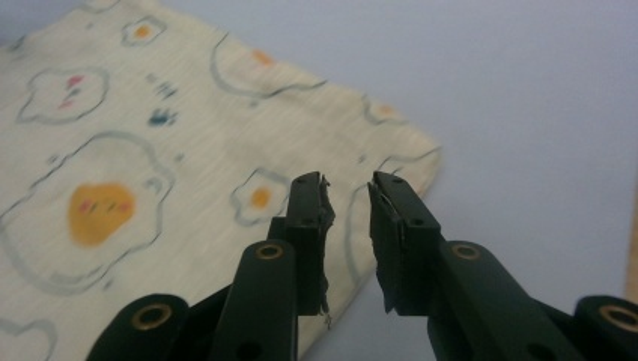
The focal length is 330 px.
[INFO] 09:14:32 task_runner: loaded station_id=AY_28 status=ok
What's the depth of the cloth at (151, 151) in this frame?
17.5 centimeters
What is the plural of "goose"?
The plural of "goose" is "geese".
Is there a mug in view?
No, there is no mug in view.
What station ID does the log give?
The log gives the station ID as AY_28.
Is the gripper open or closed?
Slightly open.
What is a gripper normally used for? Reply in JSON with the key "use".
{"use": "grasping and holding objects"}
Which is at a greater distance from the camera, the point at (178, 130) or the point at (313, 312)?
The point at (178, 130)
